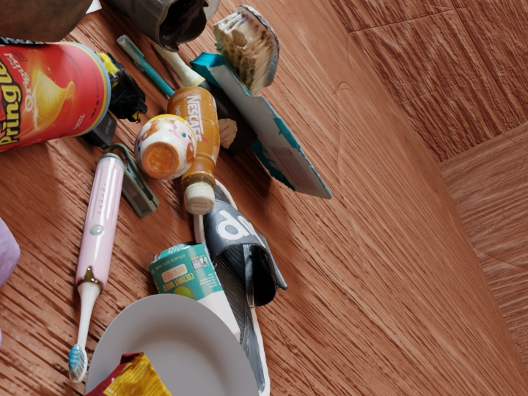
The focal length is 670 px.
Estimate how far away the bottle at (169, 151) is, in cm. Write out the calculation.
Edges: (167, 113), (167, 179)
Actual size across the view ~ 6.6 cm
Apparent size = 179 - 113 = 66 px
Depth = focal length * actual size / apparent size = 670 * 6.6 / 66 = 67.0 cm
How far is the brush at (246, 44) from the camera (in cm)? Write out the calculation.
Edges: (221, 19), (271, 84)
Actual size across the view ~ 11.4 cm
Apparent size = sqrt((271 - 221)**2 + (84 - 19)**2) = 82 px
Depth = focal length * actual size / apparent size = 670 * 11.4 / 82 = 93.1 cm
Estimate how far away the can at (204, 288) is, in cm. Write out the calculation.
Edges: (199, 243), (238, 340)
Actual size across the view ~ 9.3 cm
Apparent size = sqrt((238 - 199)**2 + (340 - 243)**2) = 105 px
Depth = focal length * actual size / apparent size = 670 * 9.3 / 105 = 59.3 cm
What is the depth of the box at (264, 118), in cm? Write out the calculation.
Edges: (207, 52), (311, 195)
Actual size across the view ~ 24.2 cm
Apparent size = sqrt((311 - 207)**2 + (195 - 52)**2) = 177 px
Depth = focal length * actual size / apparent size = 670 * 24.2 / 177 = 91.6 cm
